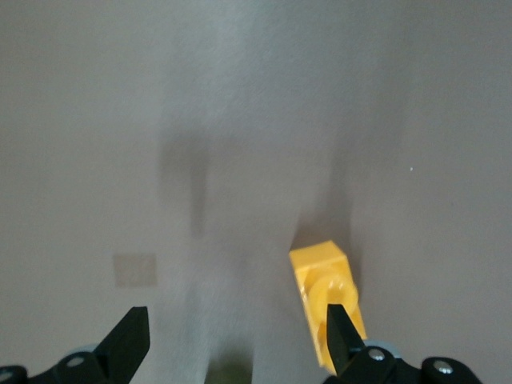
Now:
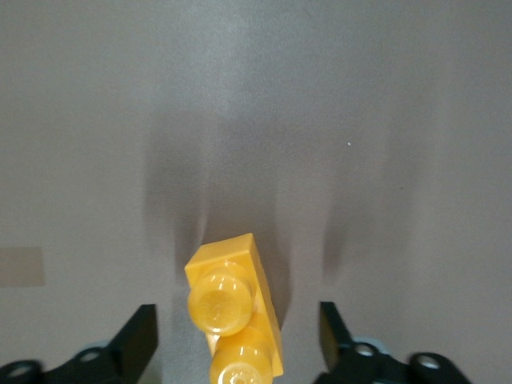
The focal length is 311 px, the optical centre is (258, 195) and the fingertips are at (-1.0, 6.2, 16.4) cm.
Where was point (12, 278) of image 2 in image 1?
[130, 280]
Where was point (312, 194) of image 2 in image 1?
[380, 209]
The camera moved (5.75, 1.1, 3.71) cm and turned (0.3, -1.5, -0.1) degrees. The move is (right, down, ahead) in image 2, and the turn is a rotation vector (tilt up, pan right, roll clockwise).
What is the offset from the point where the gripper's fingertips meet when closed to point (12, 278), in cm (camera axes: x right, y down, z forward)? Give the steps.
In image 1: (130, 280)
Lens distortion: small
With the camera's turn undone = (130, 280) rotated by (-0.3, 1.5, 0.1) degrees = (139, 281)
Disparity in x = 139 - 12 = 127 px
Pixels from centre = 139 - 258 = -119 px
Depth = (focal length * move right - pixels from centre * move ahead) / disparity = (311 * 5.75 - (-119) * 3.71) / 127 = (1788.25 - (-441.49)) / 127 = 2229.74 / 127 = 17.6 cm
Right of the camera ≈ -14.1 cm
Down from the camera ≈ 4.8 cm
From the fingertips = (right, down, depth) - fingertips = (-14.1, 4.8, 17.6) - (-1.0, 6.2, 16.4) = (-13.1, -1.4, 1.2) cm
Between the fingers? no
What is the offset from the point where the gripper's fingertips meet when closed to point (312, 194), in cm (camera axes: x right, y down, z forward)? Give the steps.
In image 1: (380, 209)
Lens distortion: small
With the camera's turn undone = (380, 209) rotated by (-0.3, 1.5, 0.1) degrees = (390, 211)
Disparity in x = 390 - 312 = 78 px
Pixels from centre = 390 - 258 = 132 px
Depth = (focal length * move right - pixels from centre * move ahead) / disparity = (311 * 5.75 - 132 * 3.71) / 78 = (1788.25 - 489.72) / 78 = 1298.53 / 78 = 16.6 cm
Right of the camera = (x - centre x) * depth / focal length = (312 - 258) * 16.6 / 311 = 2.9 cm
Down from the camera = (y - centre y) * depth / focal length = (194 - 195) * 16.6 / 311 = -0.1 cm
From the fingertips = (right, down, depth) - fingertips = (2.9, -0.1, 16.6) - (-1.0, 6.2, 16.4) = (3.9, -6.3, 0.2) cm
Between the fingers? no
